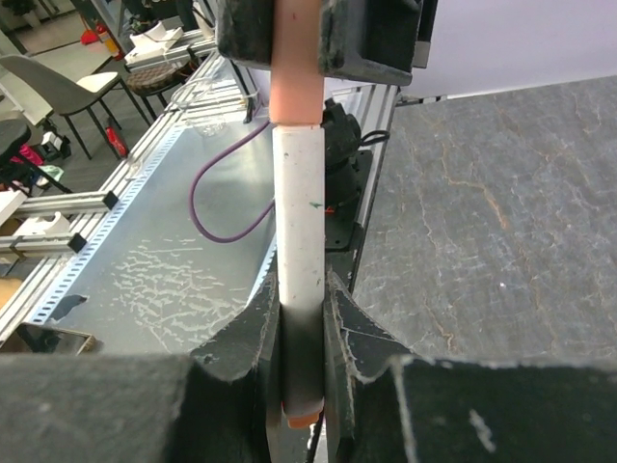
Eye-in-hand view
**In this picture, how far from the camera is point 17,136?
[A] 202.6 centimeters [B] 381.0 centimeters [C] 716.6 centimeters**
A

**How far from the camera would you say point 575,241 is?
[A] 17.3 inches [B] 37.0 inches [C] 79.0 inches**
A

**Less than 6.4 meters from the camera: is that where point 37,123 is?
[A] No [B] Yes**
B

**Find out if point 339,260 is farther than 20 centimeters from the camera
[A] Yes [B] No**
A

